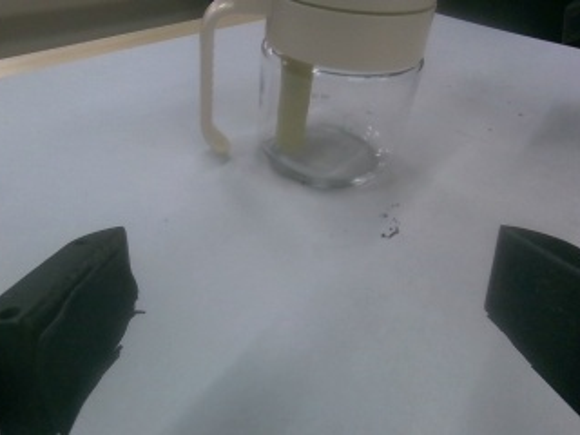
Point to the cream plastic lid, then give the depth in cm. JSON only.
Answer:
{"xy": [352, 38], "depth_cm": 17.6}

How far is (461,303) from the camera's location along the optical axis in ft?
0.58

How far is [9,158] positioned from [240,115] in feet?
0.48

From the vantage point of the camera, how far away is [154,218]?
0.647 ft

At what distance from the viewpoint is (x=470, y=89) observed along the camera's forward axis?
0.35m

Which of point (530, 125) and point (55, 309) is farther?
point (530, 125)

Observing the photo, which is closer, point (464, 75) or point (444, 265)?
point (444, 265)

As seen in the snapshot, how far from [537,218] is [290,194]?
139 millimetres

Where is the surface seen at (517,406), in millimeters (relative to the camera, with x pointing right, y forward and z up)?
(82, 145, -68)

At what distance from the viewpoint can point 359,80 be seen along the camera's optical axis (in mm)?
192

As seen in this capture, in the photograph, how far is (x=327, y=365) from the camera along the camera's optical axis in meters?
0.15

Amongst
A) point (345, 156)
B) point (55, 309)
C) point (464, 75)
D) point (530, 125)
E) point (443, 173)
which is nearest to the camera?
point (55, 309)

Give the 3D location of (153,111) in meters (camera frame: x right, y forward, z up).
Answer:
(-0.098, 0.277, 0.076)

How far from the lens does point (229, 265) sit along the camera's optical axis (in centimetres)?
18.0

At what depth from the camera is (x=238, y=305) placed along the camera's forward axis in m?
0.16

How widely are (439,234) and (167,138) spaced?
174mm

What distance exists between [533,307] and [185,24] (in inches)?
20.62

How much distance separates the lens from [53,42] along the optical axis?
49.50 inches
